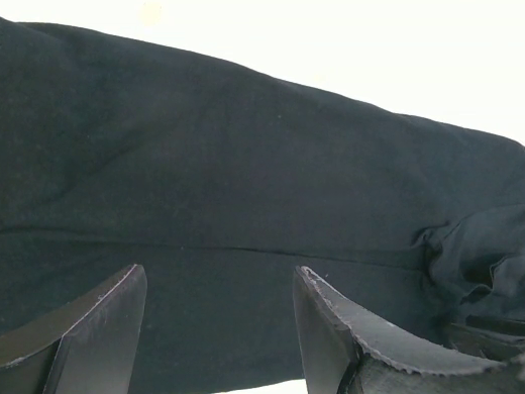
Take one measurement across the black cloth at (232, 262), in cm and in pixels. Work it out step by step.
Physical size ≈ 24.4 cm
Endpoints: (205, 392), (271, 78)
Apparent size = √((271 - 205)² + (392 - 78)²) = 321 px
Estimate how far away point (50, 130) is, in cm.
22.3
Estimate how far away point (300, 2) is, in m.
0.30
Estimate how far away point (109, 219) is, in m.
0.25
